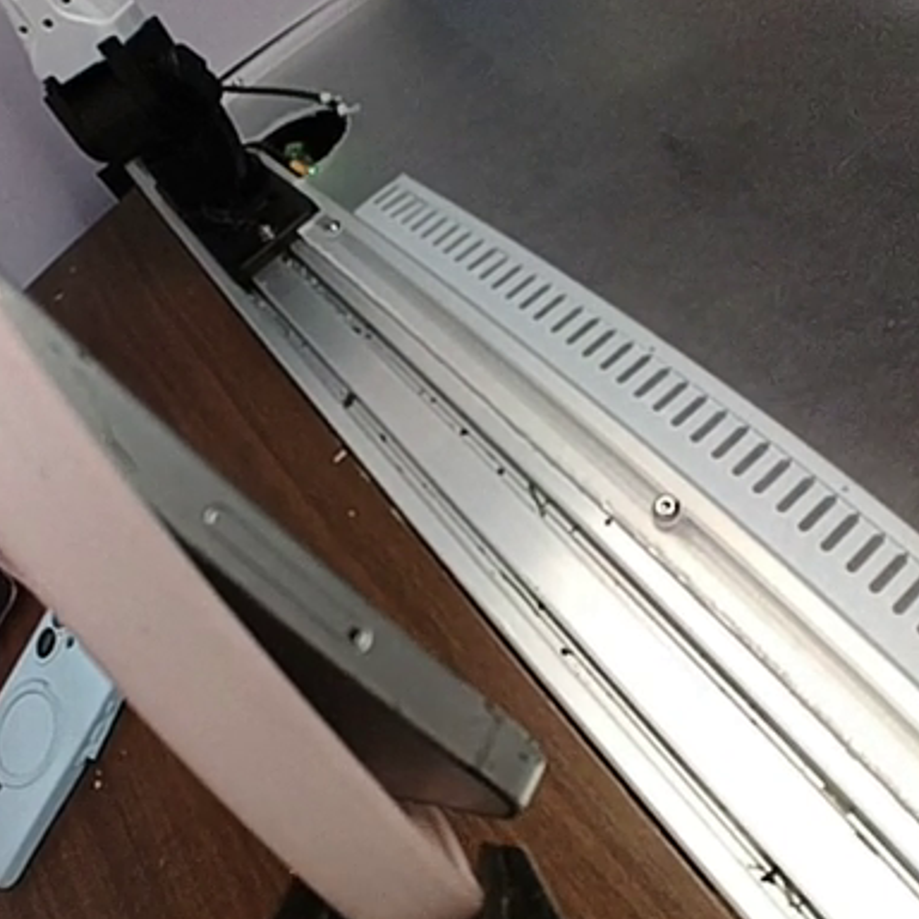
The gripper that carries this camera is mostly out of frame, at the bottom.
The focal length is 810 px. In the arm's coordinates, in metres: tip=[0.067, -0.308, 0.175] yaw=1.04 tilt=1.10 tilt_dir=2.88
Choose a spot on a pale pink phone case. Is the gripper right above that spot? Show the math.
Pale pink phone case: at (27, 467)
Where the gripper would land: (655, 916)
Error right in the image ≈ 0.000 m
Error up in the image ≈ 0.023 m
Image right, in the arm's axes = (cos(yaw), sin(yaw)) = (cos(1.04), sin(1.04)) = (0.506, 0.862)
Image up, in the arm's axes = (-sin(yaw), cos(yaw)) = (-0.862, 0.506)
Move = error right × image right + error up × image up = 0.000 × (0.506, 0.862) + 0.023 × (-0.862, 0.506) = (-0.020, 0.012) m
Target = tip + move = (0.067, -0.308) + (-0.020, 0.012) = (0.047, -0.296) m
Distance to move = √((-0.020)² + 0.012²) = 0.023 m
Lined up (within 0.02 m)? 0.023 ≥ 0.02, so no
